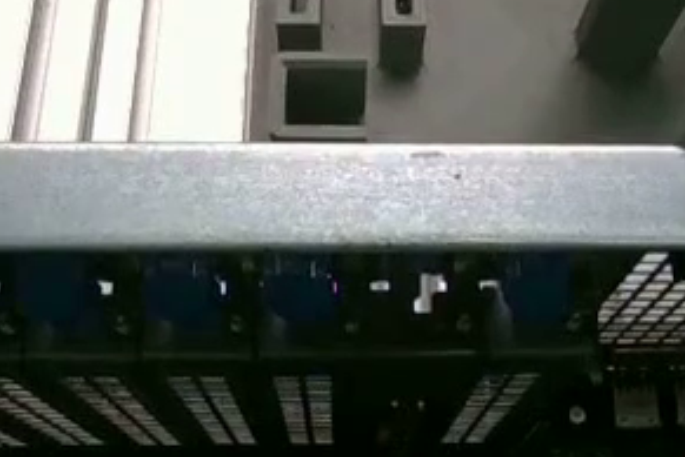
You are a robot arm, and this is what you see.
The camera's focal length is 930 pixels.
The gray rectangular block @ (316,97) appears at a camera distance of 31.2 centimeters.
